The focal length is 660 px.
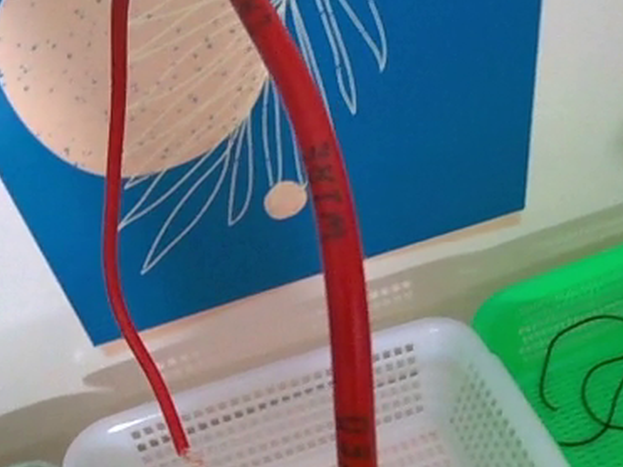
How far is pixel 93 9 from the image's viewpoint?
16.87 inches

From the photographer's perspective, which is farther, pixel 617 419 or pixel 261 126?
pixel 617 419

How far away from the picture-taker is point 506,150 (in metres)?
0.58

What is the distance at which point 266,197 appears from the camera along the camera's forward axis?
541 millimetres

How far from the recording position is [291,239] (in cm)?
57.1

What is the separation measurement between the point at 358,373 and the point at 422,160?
52.6cm

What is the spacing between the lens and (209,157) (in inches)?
19.96

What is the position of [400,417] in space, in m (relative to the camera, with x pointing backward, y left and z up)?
(-0.593, -0.082, -0.169)

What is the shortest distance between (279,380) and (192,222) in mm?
149

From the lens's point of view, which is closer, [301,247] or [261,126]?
[261,126]

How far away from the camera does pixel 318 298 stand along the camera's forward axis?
2.027ft

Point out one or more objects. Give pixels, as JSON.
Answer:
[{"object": "white mesh basket", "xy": [497, 397]}, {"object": "thin red wire", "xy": [335, 279]}]

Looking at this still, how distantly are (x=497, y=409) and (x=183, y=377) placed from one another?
0.29 metres

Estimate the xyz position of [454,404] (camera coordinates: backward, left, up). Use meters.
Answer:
(-0.565, -0.126, -0.150)

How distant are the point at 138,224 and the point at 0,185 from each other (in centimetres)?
9.7

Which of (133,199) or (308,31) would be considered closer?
(308,31)

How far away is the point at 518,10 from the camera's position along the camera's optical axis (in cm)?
51.2

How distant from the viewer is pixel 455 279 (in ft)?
2.17
